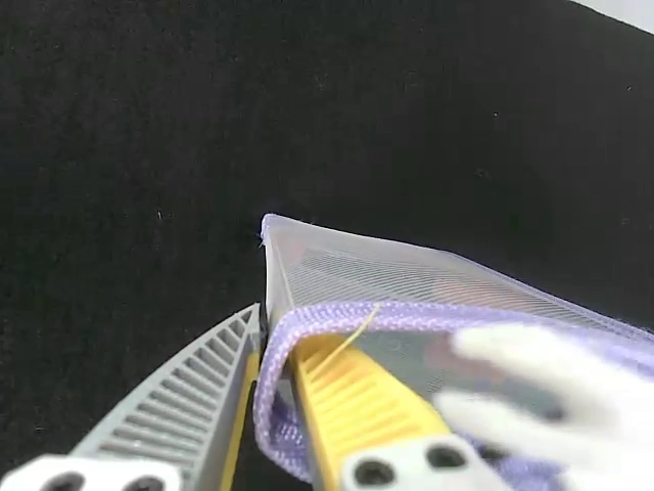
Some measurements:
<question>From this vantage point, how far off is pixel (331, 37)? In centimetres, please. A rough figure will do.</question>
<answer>roughly 28 cm</answer>
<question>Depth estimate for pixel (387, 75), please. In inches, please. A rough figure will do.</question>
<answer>roughly 11 in</answer>
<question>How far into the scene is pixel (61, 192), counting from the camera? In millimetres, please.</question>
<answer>roughly 253 mm</answer>
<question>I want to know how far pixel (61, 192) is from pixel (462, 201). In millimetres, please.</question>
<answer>roughly 238 mm</answer>
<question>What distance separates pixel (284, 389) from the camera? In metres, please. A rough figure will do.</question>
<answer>roughly 0.11 m</answer>
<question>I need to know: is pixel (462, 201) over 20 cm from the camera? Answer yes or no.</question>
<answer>yes</answer>
